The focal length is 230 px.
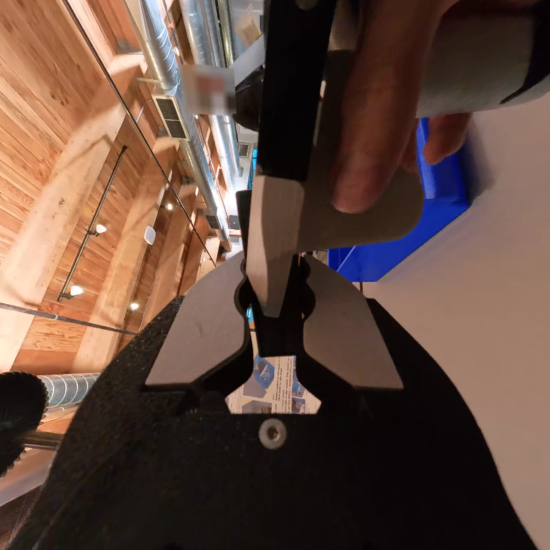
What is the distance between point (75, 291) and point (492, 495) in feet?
11.653

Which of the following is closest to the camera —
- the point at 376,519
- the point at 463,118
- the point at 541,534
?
the point at 376,519

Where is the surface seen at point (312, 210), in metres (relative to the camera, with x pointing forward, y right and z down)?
(0.079, 0.013, -0.022)

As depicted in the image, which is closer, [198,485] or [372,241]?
[198,485]

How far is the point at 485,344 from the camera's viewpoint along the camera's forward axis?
0.231 metres

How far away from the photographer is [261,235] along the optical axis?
0.076m

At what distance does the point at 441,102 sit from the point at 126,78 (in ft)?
14.378

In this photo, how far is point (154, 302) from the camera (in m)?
4.544

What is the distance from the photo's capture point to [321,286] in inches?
3.88

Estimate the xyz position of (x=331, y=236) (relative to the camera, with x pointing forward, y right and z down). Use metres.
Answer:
(0.082, 0.020, -0.014)

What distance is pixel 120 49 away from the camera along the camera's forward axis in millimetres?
3321

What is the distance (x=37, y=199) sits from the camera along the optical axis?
2369mm

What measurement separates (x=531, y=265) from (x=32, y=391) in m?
1.516

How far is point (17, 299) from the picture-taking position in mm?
2004

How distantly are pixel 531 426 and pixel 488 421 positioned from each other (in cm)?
4.2

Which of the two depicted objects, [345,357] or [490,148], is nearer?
[345,357]

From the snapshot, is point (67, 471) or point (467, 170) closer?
point (67, 471)

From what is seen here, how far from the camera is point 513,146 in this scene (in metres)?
0.220

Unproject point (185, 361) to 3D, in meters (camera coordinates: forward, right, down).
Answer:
(0.068, -0.026, 0.026)

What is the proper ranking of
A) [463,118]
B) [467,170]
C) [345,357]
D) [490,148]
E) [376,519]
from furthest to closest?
1. [467,170]
2. [490,148]
3. [463,118]
4. [345,357]
5. [376,519]

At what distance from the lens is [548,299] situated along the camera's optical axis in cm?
18.0

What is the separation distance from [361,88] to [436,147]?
0.244 ft

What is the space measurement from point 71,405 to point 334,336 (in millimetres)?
3027
